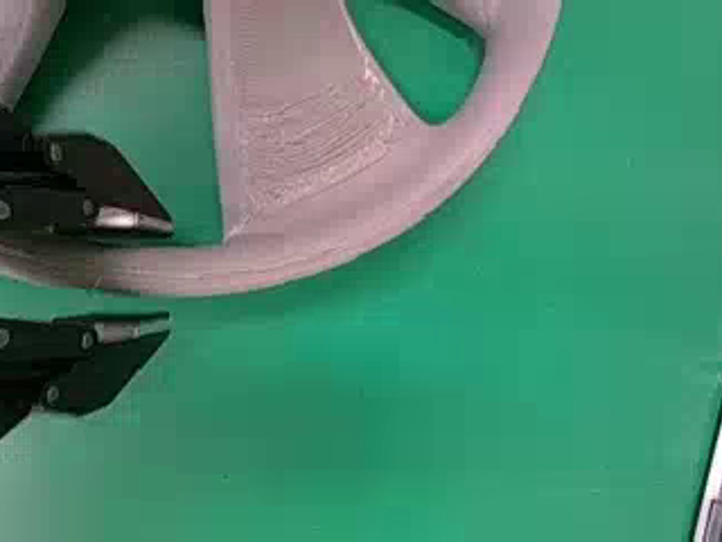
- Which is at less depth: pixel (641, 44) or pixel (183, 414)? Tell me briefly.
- Pixel (183, 414), it seems.
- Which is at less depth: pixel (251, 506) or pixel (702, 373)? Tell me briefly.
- Pixel (251, 506), it seems.
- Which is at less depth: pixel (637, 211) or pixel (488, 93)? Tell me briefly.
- Pixel (488, 93), it seems.
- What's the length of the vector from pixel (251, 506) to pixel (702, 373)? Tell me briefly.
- 32.4 centimeters or so.
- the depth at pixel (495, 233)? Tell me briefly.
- It's 29.9 centimeters away.
